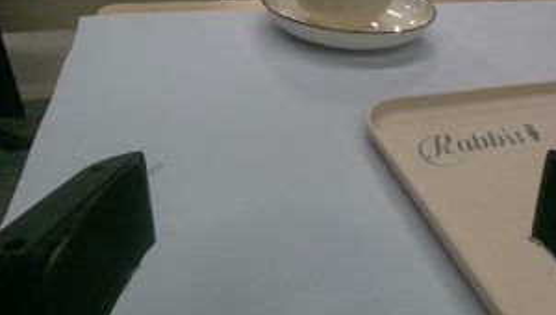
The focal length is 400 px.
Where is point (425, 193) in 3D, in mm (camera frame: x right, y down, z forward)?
(87, 21, 234)

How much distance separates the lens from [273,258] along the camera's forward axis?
20.2 centimetres

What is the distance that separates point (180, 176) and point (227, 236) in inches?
2.17

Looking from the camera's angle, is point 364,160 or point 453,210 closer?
point 453,210

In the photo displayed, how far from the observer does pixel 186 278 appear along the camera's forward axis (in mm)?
193

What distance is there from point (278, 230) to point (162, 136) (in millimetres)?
114

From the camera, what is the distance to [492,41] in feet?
1.372

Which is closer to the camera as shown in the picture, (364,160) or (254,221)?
(254,221)

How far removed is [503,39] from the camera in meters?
0.422

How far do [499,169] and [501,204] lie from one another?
33 millimetres

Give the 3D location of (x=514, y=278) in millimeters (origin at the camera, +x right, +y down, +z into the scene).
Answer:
(115, 59, 191)

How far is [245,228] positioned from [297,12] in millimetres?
296

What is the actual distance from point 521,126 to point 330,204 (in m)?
0.170

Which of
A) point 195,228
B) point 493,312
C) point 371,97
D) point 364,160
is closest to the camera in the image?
point 493,312

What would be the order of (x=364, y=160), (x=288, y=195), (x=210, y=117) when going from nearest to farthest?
(x=288, y=195) < (x=364, y=160) < (x=210, y=117)

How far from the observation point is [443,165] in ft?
0.833

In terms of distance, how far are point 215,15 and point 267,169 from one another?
0.851ft

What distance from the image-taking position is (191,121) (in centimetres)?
29.1

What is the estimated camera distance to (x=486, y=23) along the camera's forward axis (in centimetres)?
45.9

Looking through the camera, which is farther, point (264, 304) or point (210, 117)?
point (210, 117)

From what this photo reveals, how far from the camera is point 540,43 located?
420mm

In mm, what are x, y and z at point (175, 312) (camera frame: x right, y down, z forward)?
(-44, 67, 180)

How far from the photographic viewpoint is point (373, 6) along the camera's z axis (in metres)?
0.371
